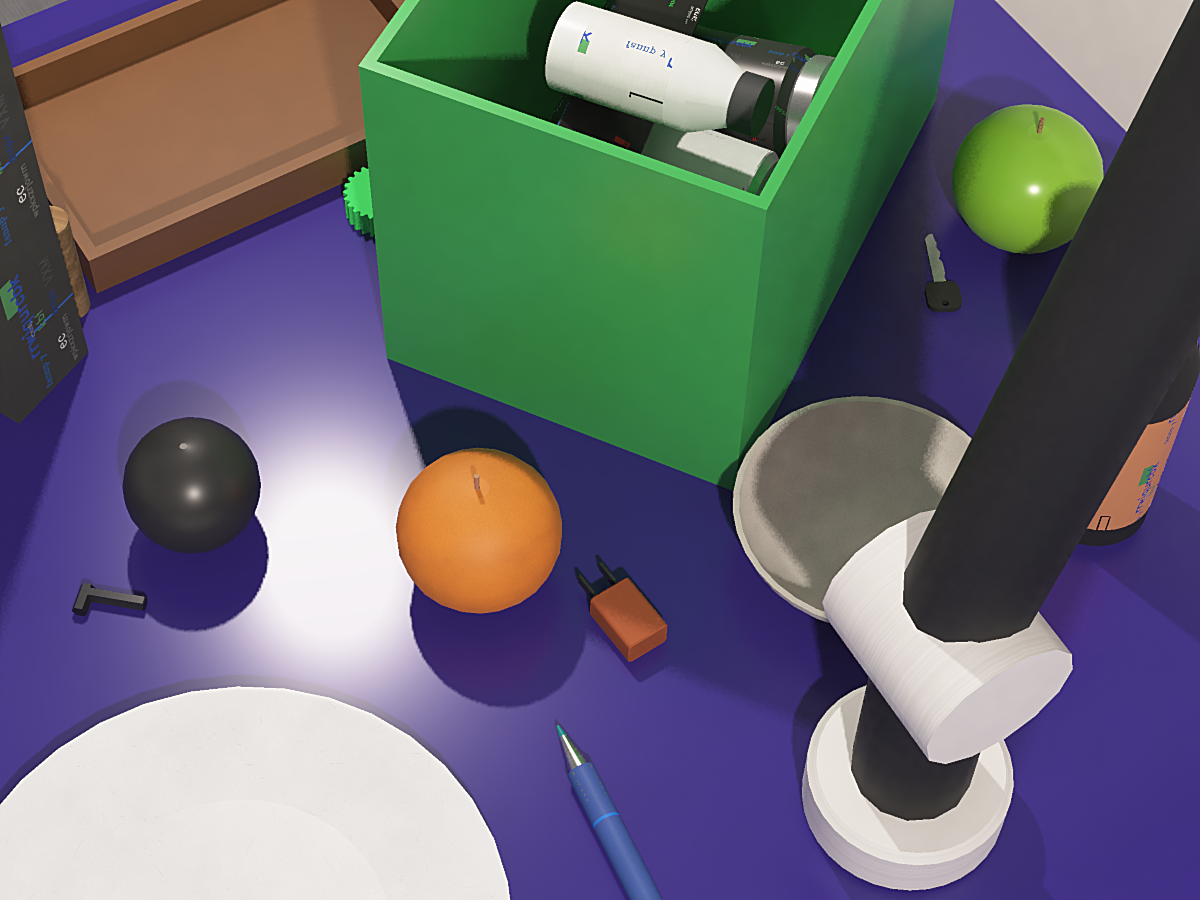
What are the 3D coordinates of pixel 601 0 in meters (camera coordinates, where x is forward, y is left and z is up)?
(1.361, -0.001, 0.259)

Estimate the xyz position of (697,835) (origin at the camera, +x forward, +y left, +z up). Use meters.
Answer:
(1.099, -0.045, -0.179)

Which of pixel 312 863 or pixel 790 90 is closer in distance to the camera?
pixel 312 863

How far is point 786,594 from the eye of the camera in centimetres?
113.0

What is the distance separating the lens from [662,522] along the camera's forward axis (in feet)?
3.928

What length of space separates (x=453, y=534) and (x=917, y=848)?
0.258 meters

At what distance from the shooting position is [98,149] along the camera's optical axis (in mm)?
1330

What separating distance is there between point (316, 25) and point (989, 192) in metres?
0.412

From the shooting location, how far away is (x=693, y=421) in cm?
117.6

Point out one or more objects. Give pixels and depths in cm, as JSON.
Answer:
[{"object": "plug", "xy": [625, 616], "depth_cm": 114.7}, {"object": "key", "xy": [939, 284], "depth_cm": 128.4}]

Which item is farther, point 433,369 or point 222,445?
point 433,369

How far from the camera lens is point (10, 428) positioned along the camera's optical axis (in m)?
1.224

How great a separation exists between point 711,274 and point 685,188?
5.4cm

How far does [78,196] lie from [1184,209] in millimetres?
724

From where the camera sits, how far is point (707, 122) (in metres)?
1.164

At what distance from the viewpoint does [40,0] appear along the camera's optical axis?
7.603 ft

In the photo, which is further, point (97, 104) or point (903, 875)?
point (97, 104)

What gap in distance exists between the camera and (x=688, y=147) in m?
1.235
